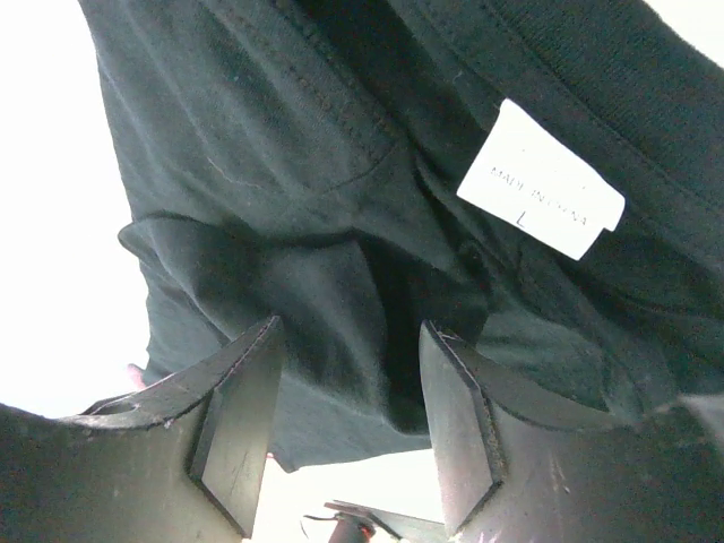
Input: Give me the side offset to the white tag, measured from the fingertips. (Unit: centimeters)
Output: Right: 4.2 cm
Input: If I'm looking through this camera, how far away is the white tag, in centimeters?
Output: 9.5 cm
